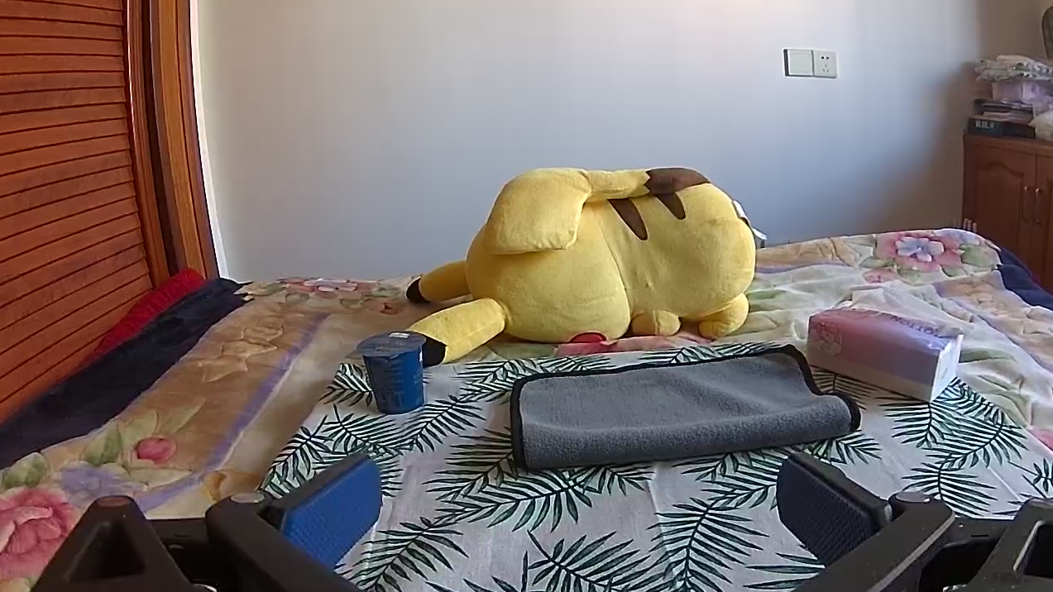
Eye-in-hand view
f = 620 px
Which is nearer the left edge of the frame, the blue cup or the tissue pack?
The blue cup

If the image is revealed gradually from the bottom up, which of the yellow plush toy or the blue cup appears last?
The yellow plush toy

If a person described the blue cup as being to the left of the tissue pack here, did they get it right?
Yes

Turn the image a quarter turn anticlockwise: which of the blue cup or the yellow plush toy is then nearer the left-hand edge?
The yellow plush toy

